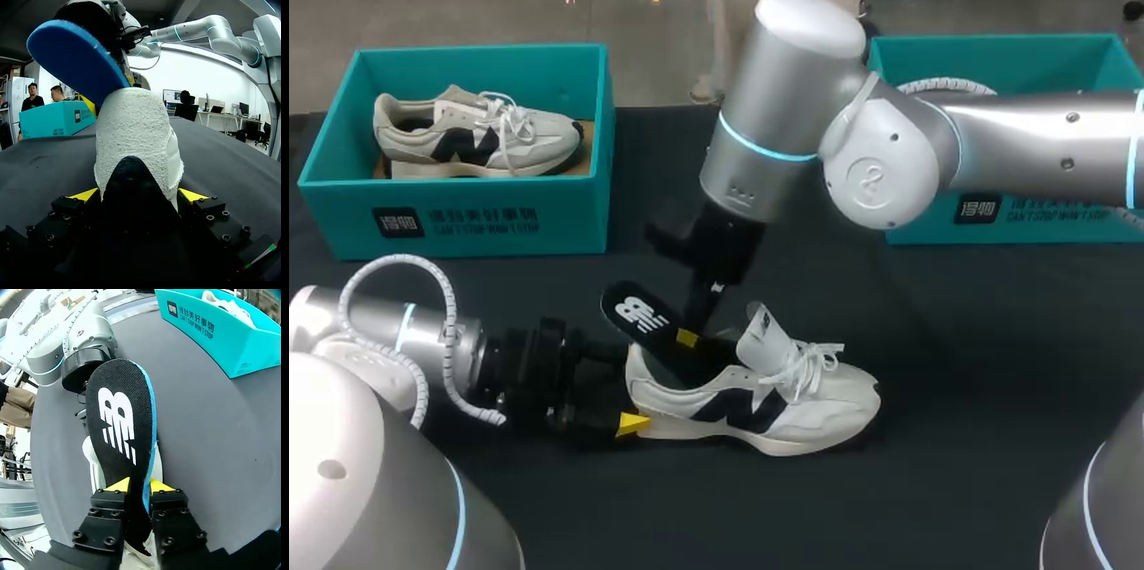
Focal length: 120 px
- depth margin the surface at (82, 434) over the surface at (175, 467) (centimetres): 7
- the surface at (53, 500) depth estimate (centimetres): 24
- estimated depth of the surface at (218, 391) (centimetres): 20
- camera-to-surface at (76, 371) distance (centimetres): 11
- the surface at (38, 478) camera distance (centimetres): 28
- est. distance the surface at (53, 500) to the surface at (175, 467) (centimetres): 34
